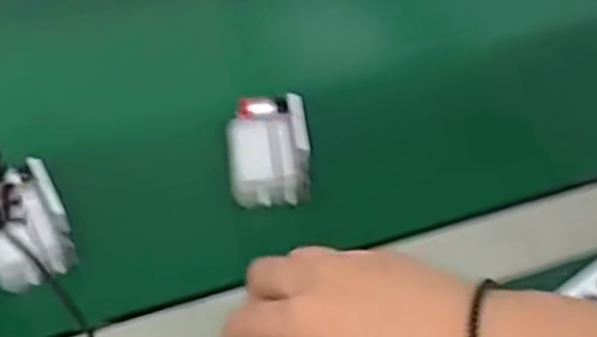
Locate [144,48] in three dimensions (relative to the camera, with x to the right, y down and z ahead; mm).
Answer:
(-126, -98, 662)

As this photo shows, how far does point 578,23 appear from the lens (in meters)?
0.676

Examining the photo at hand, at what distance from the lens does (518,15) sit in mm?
697

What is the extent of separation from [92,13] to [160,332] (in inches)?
13.69

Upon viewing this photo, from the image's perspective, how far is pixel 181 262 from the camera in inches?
25.57

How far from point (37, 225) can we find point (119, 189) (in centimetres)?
21.4

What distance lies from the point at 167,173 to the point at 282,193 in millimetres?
217

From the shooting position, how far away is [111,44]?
2.159 ft

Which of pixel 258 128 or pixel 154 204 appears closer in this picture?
pixel 258 128

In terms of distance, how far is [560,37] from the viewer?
2.233 feet

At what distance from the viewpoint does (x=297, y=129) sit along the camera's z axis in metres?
0.485

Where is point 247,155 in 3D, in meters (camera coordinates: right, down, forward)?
(-0.030, -0.008, 0.475)

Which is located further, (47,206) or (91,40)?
(91,40)

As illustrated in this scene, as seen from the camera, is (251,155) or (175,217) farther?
(175,217)

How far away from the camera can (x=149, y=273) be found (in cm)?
64.3

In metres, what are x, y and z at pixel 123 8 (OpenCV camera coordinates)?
(-0.144, -0.131, 0.663)

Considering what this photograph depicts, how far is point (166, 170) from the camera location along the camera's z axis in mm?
657

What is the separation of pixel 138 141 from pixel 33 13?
13.3 centimetres

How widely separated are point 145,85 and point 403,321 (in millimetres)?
392

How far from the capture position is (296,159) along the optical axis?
1.546ft

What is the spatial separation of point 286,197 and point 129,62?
0.257 m
